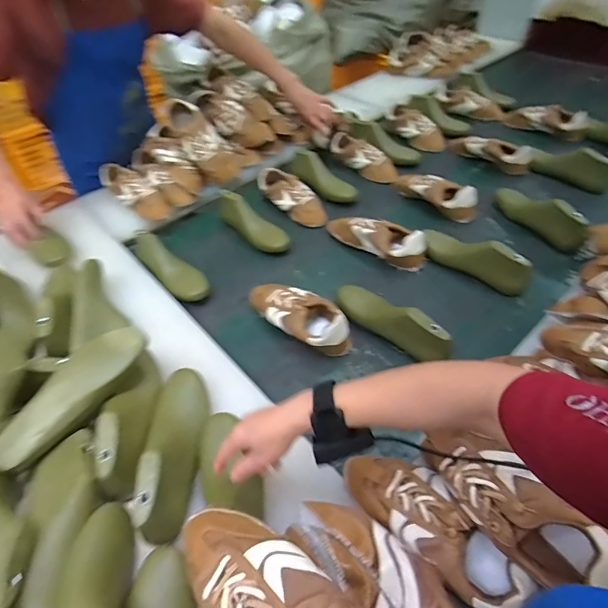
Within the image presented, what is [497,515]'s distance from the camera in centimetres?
42.6

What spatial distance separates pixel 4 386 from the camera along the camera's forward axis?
561 mm

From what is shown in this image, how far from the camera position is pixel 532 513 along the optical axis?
1.338ft

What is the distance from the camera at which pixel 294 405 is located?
42.5cm

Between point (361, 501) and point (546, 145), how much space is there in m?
1.66

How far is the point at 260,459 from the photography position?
1.438 ft

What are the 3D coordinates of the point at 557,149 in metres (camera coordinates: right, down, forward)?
(1.035, -0.631, 1.595)

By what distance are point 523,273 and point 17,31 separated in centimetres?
121.4

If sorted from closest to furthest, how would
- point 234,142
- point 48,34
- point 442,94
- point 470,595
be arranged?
point 470,595
point 48,34
point 234,142
point 442,94

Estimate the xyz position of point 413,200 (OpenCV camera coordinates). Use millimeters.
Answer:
(316, -299, 1132)

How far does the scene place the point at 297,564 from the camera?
1.241 feet

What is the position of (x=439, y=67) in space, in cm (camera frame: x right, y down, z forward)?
(57.3, -100.2, 166.0)

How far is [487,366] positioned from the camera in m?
0.37

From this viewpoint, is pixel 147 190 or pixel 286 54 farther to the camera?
pixel 286 54

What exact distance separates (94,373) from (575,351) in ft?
2.30

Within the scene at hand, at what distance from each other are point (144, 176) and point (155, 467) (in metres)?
0.83

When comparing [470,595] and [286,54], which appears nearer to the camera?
[470,595]

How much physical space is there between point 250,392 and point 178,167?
0.70m

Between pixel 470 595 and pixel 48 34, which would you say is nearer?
pixel 470 595

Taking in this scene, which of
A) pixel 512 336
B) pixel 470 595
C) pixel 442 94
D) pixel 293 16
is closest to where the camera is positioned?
pixel 470 595

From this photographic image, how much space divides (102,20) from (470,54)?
1.69 m

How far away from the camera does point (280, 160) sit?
1.16 m

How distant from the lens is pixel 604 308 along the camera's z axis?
639 millimetres
